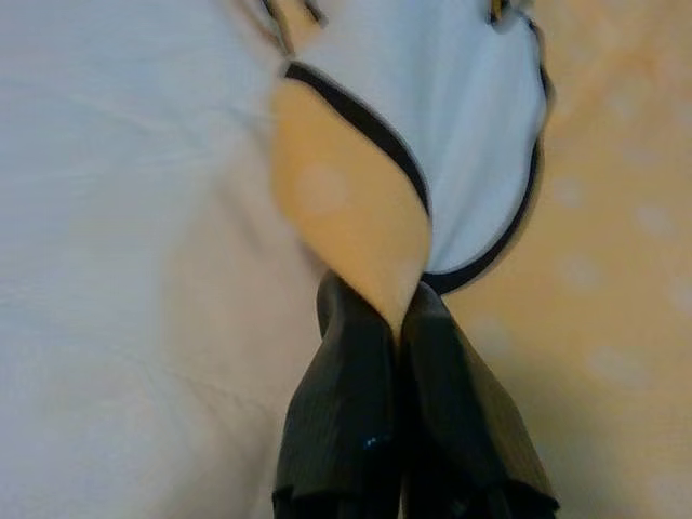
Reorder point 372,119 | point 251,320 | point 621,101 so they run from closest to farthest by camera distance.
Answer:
point 372,119 → point 251,320 → point 621,101

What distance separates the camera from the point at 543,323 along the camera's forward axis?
108 millimetres

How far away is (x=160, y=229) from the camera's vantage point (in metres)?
0.129

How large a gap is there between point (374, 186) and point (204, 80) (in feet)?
0.380

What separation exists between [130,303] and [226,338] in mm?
29

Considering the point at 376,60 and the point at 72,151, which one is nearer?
the point at 376,60

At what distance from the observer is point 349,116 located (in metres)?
0.087

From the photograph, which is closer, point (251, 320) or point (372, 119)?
point (372, 119)

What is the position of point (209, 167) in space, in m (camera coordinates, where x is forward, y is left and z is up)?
(0.143, 0.046, 0.031)

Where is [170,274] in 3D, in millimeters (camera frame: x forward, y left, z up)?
(121, 49, -3)

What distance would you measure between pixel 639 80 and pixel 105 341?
18.4cm

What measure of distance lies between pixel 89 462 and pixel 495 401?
0.294 ft

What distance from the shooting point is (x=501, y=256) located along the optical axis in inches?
4.59

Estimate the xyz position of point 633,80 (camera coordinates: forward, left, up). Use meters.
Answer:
(0.148, -0.096, 0.062)

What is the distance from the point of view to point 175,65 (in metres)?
0.170

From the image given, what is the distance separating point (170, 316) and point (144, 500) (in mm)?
42

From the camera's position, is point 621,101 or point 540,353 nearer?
point 540,353

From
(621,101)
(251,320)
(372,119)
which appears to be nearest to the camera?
(372,119)

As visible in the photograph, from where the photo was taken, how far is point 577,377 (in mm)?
101

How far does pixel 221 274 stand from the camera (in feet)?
0.395

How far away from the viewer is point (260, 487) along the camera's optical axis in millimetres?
96

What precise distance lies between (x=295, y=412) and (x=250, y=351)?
0.046m

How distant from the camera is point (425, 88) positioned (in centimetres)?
10.8
